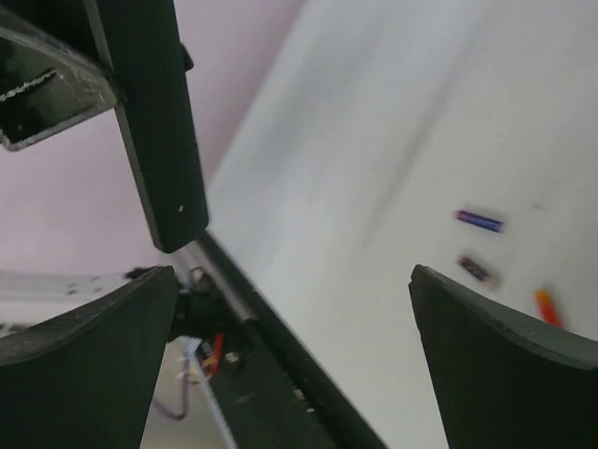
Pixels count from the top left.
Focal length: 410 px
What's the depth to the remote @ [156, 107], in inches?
That's 7.5 inches.
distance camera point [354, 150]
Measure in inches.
The camera is 20.8 inches from point [354, 150].
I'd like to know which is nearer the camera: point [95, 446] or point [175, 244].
It looks like point [95, 446] is nearer.
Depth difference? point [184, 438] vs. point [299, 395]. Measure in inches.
Around 5.4 inches deeper.
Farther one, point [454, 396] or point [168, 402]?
Point [168, 402].
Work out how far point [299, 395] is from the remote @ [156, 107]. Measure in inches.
Somewhere around 14.7 inches.
